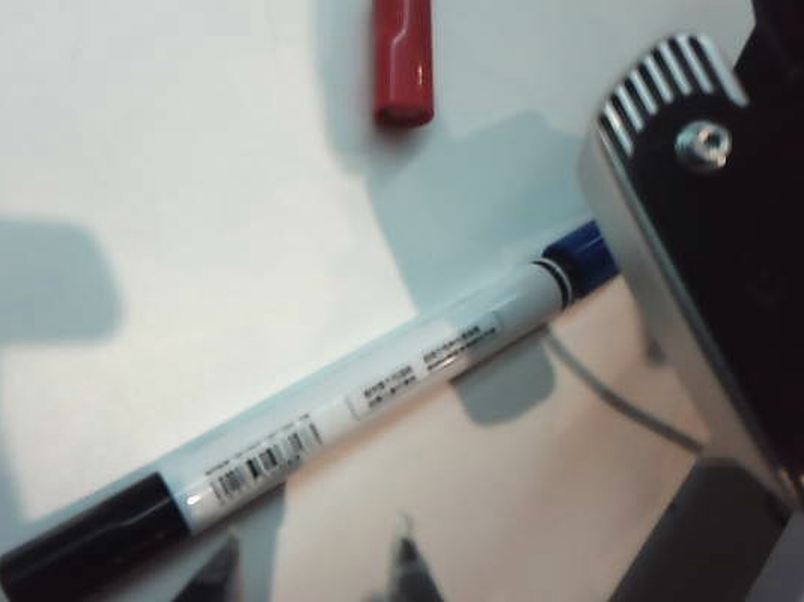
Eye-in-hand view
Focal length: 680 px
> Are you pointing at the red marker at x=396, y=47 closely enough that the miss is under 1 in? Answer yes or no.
No
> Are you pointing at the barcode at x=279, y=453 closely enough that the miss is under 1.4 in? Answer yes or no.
Yes
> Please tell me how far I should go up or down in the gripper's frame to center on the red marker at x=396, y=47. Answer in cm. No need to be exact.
up by 5
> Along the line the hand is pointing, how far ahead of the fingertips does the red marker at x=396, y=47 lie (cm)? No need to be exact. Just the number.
11
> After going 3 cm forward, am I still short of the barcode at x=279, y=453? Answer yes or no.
Yes
